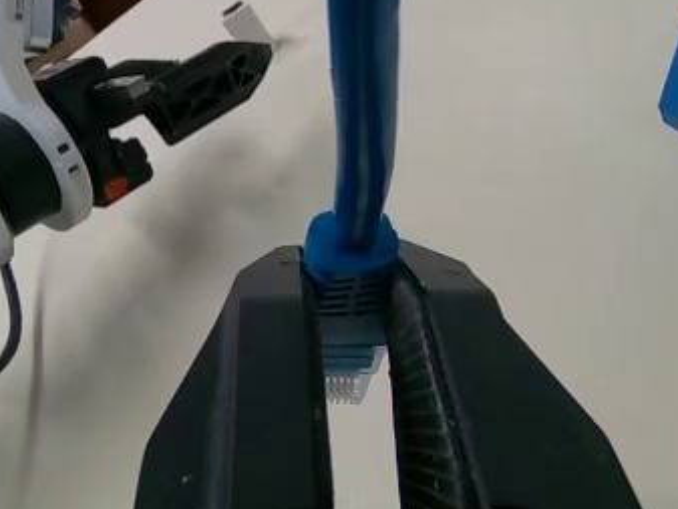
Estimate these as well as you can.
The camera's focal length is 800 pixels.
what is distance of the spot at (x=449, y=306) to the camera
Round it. approximately 8 cm
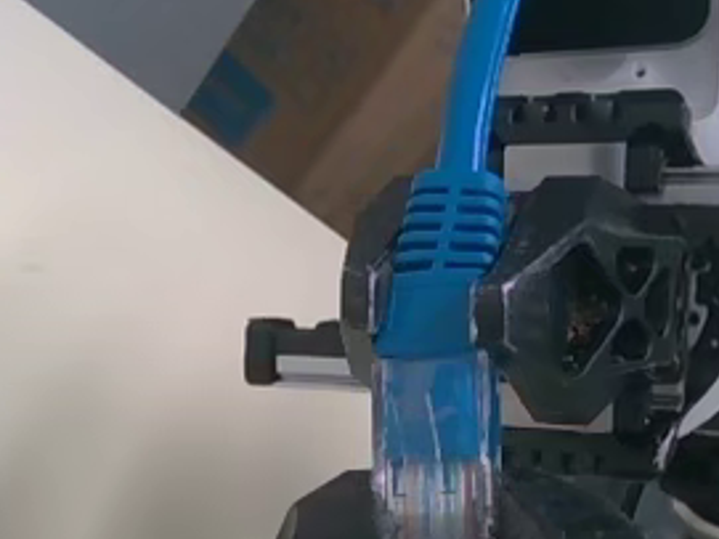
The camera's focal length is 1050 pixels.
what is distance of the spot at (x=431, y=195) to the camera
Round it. approximately 11 cm
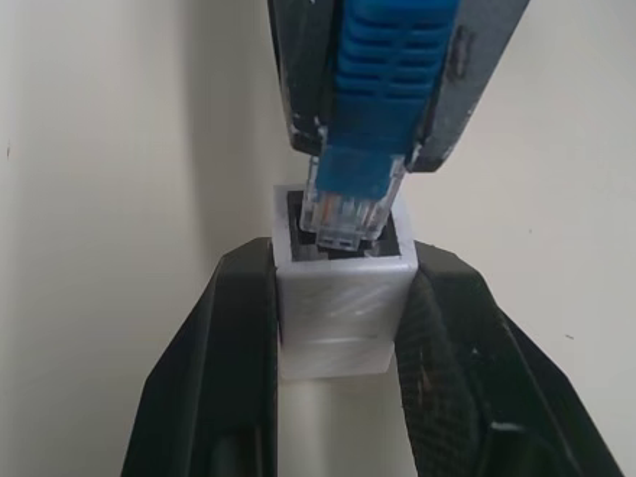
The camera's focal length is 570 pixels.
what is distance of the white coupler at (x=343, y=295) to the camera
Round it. approximately 8 cm
